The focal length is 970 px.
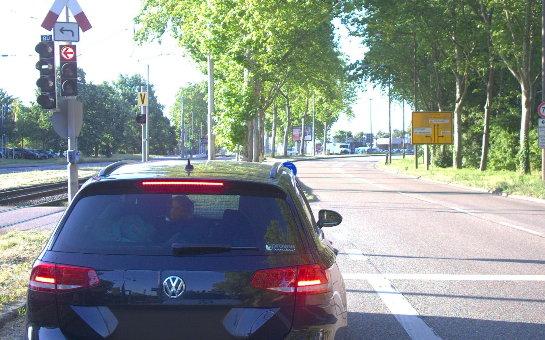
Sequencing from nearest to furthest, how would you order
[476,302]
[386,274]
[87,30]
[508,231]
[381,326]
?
1. [381,326]
2. [476,302]
3. [386,274]
4. [87,30]
5. [508,231]

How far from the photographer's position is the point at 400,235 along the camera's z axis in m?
18.0

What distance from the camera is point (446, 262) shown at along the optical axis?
13493mm

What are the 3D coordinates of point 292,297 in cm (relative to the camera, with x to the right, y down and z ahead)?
(11, 64, 475)

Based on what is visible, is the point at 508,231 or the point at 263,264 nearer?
the point at 263,264

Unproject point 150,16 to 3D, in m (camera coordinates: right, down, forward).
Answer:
(-7.63, -9.47, 61.47)

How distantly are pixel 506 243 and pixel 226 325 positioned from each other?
12654mm

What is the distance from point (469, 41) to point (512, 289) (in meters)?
54.9

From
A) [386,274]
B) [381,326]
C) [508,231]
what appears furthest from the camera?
[508,231]

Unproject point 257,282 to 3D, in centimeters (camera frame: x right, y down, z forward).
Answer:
(-7, 57, 484)

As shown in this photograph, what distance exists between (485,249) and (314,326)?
36.6ft

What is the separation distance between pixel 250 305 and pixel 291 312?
20cm

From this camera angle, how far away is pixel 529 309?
379 inches

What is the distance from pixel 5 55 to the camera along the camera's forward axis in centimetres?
4282

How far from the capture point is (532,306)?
9725mm

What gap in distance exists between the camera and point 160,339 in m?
4.76

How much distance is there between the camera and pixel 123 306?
4735 mm

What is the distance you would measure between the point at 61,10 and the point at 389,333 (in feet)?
29.9

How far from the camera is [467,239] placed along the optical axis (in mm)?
17268

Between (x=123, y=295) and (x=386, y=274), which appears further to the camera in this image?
(x=386, y=274)

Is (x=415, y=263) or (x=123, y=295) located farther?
(x=415, y=263)

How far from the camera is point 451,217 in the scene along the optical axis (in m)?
23.1

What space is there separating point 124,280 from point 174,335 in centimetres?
36
